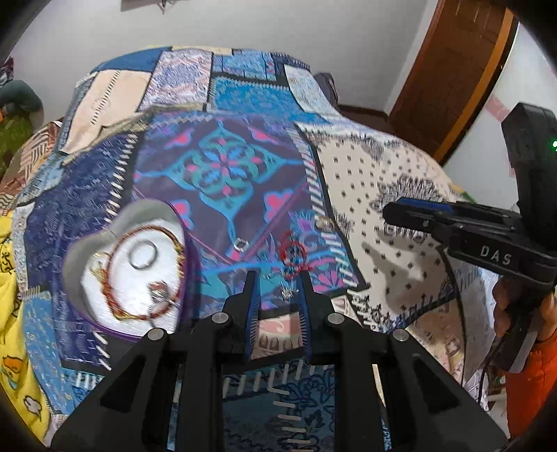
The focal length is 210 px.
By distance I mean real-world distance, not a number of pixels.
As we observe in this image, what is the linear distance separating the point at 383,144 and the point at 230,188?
0.848 ft

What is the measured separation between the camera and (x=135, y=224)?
12.7cm

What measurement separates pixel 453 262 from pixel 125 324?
277 mm

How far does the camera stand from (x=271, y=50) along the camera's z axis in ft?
3.518

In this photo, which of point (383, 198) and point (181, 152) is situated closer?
point (181, 152)

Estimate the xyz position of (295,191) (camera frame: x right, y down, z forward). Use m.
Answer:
(0.016, -0.032, 0.209)

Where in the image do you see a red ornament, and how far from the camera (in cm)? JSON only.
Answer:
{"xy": [293, 256], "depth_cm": 17.6}

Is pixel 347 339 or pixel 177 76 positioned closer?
pixel 347 339

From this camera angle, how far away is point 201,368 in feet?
0.166

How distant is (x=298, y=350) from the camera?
12.8 centimetres

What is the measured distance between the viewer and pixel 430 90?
1.228 metres

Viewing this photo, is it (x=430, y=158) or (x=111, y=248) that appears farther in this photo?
(x=430, y=158)

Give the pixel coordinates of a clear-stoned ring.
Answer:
(241, 243)

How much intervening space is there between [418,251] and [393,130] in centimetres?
212.0

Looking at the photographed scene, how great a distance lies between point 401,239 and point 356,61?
70.05 inches

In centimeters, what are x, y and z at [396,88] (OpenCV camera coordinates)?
(116.0, -134.2, 156.8)

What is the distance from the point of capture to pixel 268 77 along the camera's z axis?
524 millimetres

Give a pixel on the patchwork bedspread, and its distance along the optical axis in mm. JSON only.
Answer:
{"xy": [366, 181], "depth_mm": 253}

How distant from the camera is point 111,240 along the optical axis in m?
0.117

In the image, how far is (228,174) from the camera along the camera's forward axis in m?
0.193

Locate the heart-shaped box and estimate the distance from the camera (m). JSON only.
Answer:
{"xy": [104, 236], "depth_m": 0.114}
